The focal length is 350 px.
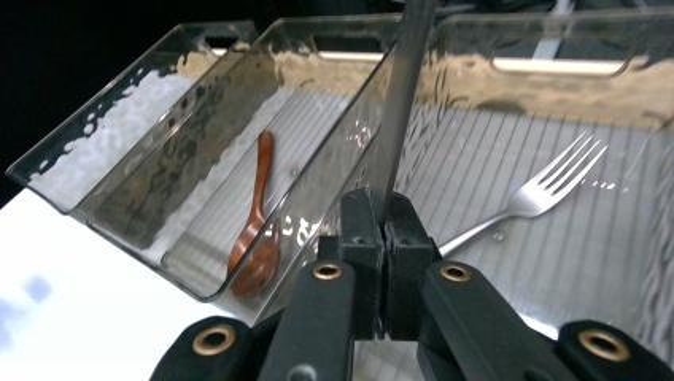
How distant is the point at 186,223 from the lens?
13.05 inches

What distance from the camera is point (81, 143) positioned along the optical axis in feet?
1.303

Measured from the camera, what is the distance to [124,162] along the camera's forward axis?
291mm

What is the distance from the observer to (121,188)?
29.3cm

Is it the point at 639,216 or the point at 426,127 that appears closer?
the point at 639,216

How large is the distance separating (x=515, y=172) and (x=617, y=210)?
0.208 ft

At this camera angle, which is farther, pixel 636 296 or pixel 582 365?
pixel 636 296

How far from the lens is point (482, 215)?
239mm

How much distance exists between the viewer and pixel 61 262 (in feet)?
1.185

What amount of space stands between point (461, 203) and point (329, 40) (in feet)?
0.687

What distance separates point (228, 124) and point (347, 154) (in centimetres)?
15.5

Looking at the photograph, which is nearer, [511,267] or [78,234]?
[511,267]

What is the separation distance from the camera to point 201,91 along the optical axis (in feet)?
1.102

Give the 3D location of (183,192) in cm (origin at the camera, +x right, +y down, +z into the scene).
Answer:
(-14.6, 0.2, 33.0)

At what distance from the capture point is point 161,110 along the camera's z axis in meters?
0.461

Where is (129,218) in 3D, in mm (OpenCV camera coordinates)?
(-184, 25, 305)

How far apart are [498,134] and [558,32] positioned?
3.09 inches
